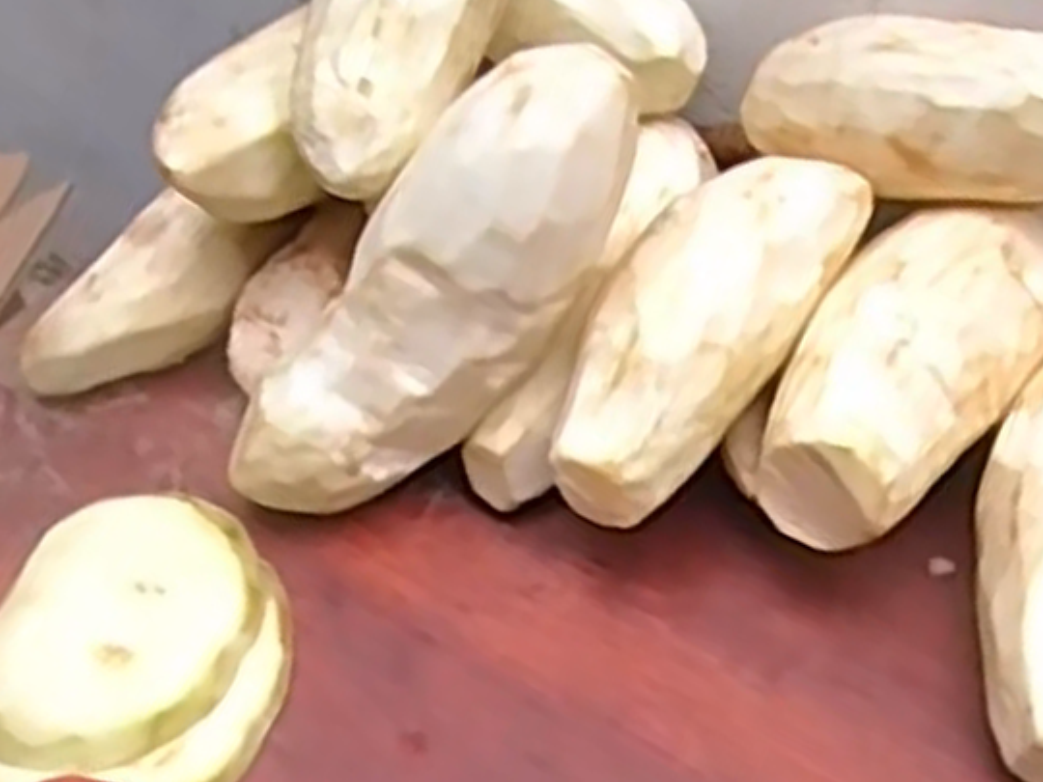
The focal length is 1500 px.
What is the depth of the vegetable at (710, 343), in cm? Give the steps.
Endpoints: (811, 159), (574, 512)
True span ≈ 14.3 cm
Span in the image = √((811 − 574)² + (512 − 159)²) = 425 px
Depth = focal length × true span ÷ span in the image = 1500 × 14.3 ÷ 425 = 50.5 cm
